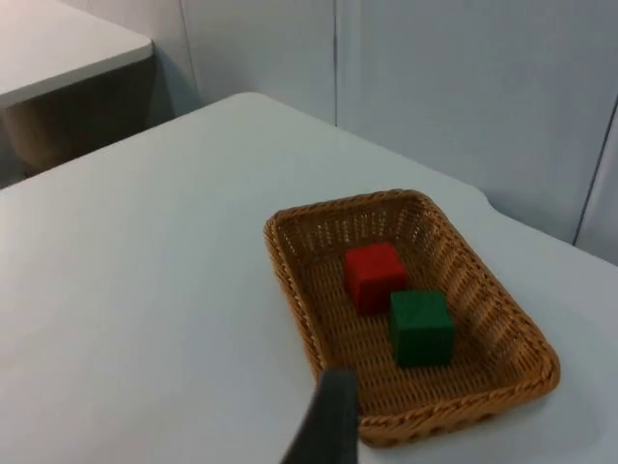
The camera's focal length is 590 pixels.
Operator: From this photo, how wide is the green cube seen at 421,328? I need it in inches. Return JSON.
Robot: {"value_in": 2.3}
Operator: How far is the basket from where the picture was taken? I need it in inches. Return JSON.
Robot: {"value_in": 20.6}
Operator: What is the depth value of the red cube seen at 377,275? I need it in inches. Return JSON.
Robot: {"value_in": 22.2}
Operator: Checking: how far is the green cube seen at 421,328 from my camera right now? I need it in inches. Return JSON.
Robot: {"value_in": 20.1}
